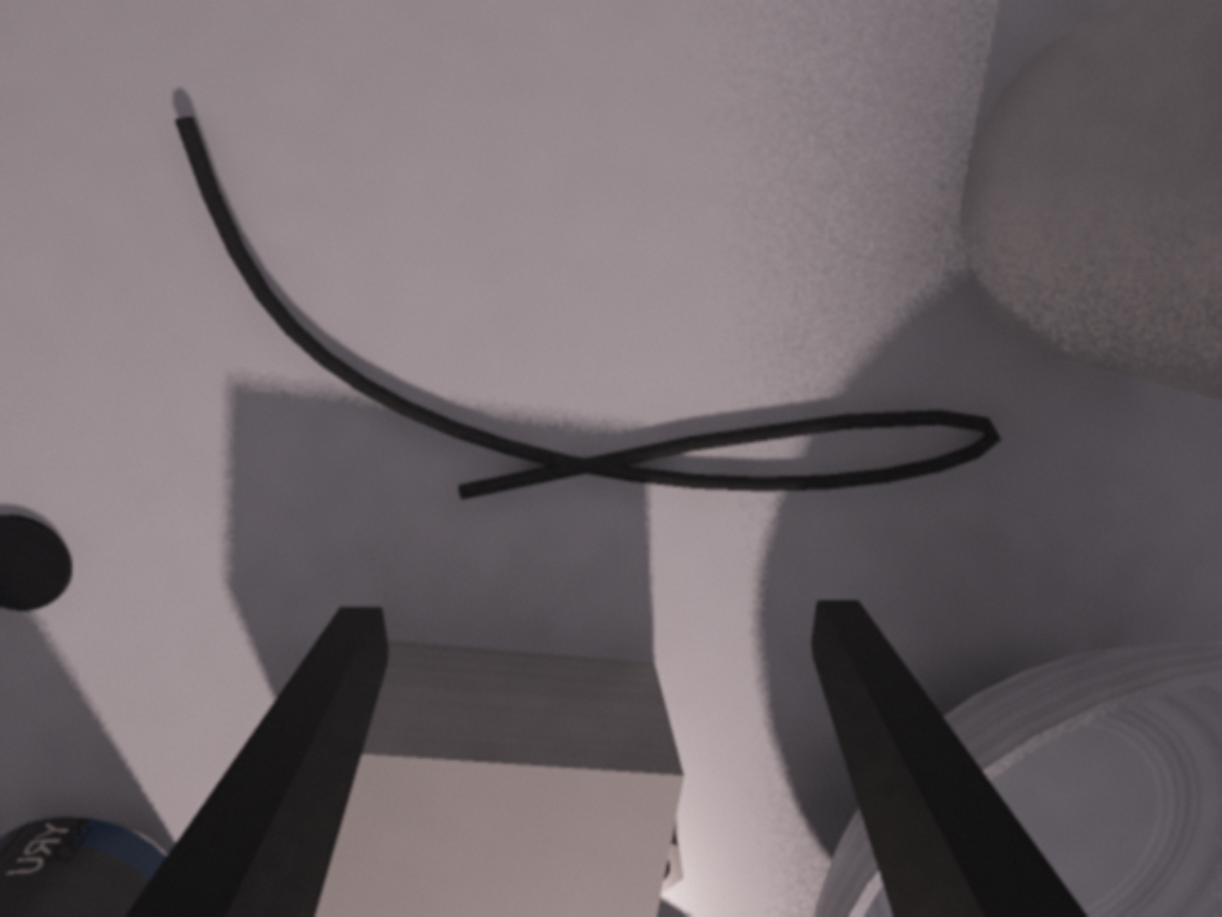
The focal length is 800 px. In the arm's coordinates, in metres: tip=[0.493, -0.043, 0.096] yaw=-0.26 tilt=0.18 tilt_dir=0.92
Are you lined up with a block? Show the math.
Block: pixel (508, 789)
Spot straight below the gripper: (573, 451)
Gap right in the image ≈ -0.017 m
Gap up in the image ≈ -0.059 m
Image right, in the arm's axes = (cos(yaw), sin(yaw)) = (cos(-0.26), sin(-0.26)) = (0.966, -0.257)
Image up, in the arm's axes = (-sin(yaw), cos(yaw)) = (0.257, 0.966)
Move = gap right * image right + gap up * image up = -0.017 * (0.966, -0.257) + (-0.059) * (0.257, 0.966) = (-0.032, -0.053) m
Target = tip + move = (0.493, -0.043) + (-0.032, -0.053) = (0.461, -0.096) m
Length of the move = sqrt((-0.032)^2 + (-0.053)^2) = 0.062 m
Lined up (within 0.02 m)? 0.062 >= 0.02, so no
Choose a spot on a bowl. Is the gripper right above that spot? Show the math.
Bowl: pixel (1095, 782)
Spot straight below the gripper: (573, 451)
Gap right in the image ≈ 0.149 m
Gap up in the image ≈ -0.103 m
Image right, in the arm's axes = (cos(yaw), sin(yaw)) = (cos(-0.26), sin(-0.26)) = (0.966, -0.257)
Image up, in the arm's axes = (-sin(yaw), cos(yaw)) = (0.257, 0.966)
Move = gap right * image right + gap up * image up = 0.149 * (0.966, -0.257) + (-0.103) * (0.257, 0.966) = (0.117, -0.138) m
Target = tip + move = (0.493, -0.043) + (0.117, -0.138) = (0.610, -0.181) m
Length of the move = sqrt(0.117^2 + (-0.138)^2) = 0.181 m
Lined up (within 0.02 m)? 0.181 >= 0.02, so no
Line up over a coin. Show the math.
Coin: pixel (31, 564)
Spot straight below the gripper: (573, 451)
Gap right in the image ≈ -0.128 m
Gap up in the image ≈ -0.023 m
Image right, in the arm's axes = (cos(yaw), sin(yaw)) = (cos(-0.26), sin(-0.26)) = (0.966, -0.257)
Image up, in the arm's axes = (-sin(yaw), cos(yaw)) = (0.257, 0.966)
Move = gap right * image right + gap up * image up = -0.128 * (0.966, -0.257) + (-0.023) * (0.257, 0.966) = (-0.130, 0.011) m
Target = tip + move = (0.493, -0.043) + (-0.130, 0.011) = (0.363, -0.032) m
Length of the move = sqrt((-0.130)^2 + 0.011^2) = 0.130 m
Lined up to begin with (within 0.02 m)? 0.130 >= 0.02, so no
